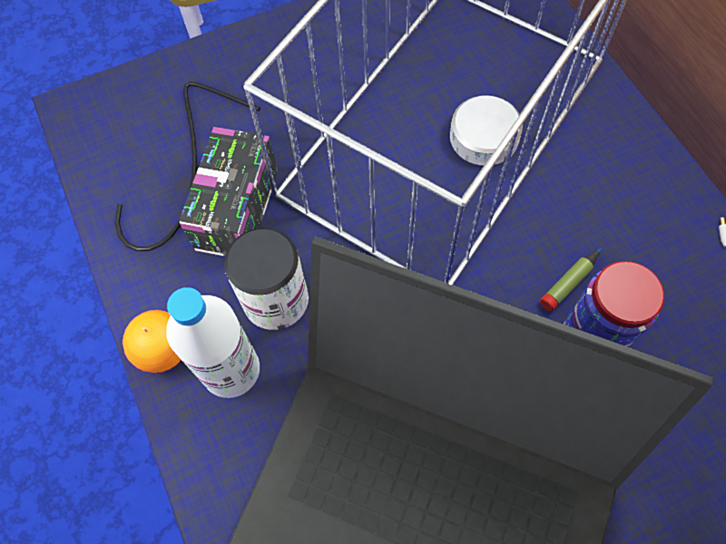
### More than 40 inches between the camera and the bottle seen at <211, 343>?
no

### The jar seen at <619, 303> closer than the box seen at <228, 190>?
yes

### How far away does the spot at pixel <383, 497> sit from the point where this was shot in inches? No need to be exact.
27 inches

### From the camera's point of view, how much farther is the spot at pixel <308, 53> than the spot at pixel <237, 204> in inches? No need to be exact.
7 inches

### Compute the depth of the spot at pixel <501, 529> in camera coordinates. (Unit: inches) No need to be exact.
27 inches

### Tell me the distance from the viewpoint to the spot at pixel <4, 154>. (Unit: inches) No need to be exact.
74 inches

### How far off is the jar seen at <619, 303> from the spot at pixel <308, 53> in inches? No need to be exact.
21 inches

